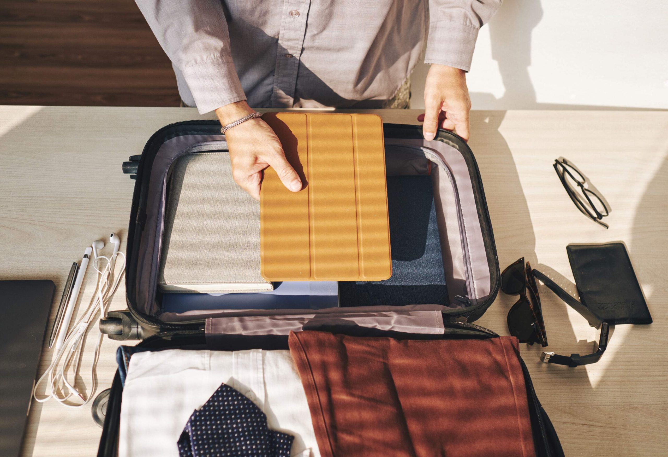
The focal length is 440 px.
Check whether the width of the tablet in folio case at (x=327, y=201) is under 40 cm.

yes

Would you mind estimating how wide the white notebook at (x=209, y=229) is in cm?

14.5 cm

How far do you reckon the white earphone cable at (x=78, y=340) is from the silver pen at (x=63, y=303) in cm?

6.4 cm

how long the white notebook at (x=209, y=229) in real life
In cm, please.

21.0 cm

